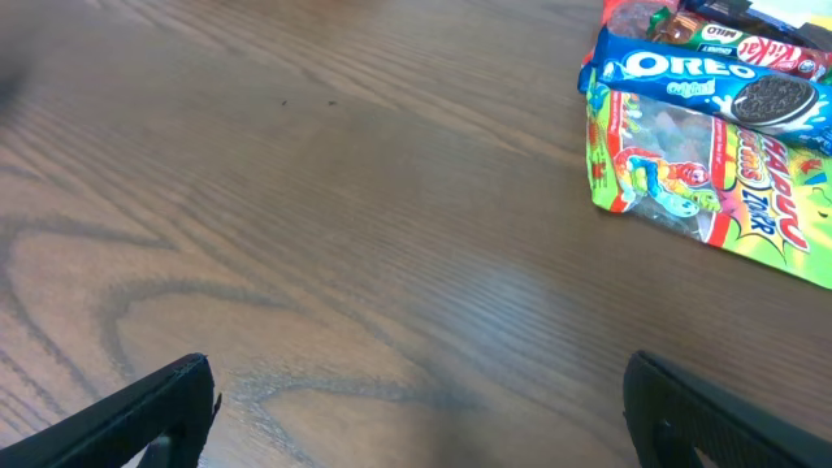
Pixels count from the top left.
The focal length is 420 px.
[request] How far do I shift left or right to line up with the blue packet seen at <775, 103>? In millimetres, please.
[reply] From here, 256 mm to the right.
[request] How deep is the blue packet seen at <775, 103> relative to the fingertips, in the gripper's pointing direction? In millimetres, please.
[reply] Around 238 mm forward.
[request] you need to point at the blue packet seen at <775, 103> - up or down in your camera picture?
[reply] Up from the camera's view.
